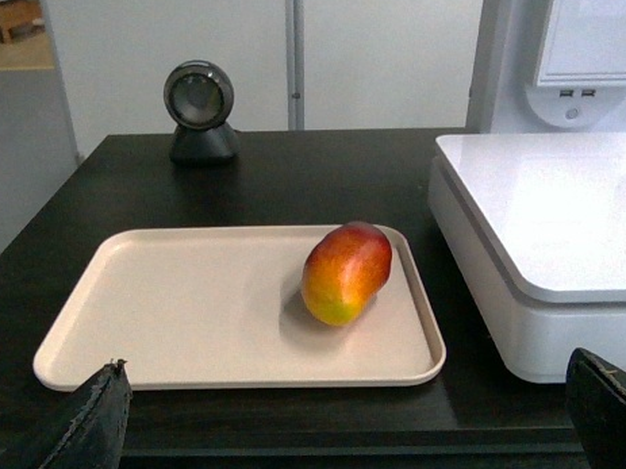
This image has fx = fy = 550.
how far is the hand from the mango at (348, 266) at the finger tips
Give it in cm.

32 centimetres

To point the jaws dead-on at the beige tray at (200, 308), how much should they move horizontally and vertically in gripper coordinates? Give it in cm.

left 9 centimetres, down 21 centimetres

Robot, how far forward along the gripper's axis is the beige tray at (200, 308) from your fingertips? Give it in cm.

30 centimetres

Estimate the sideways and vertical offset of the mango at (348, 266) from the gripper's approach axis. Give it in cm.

right 3 centimetres, down 16 centimetres

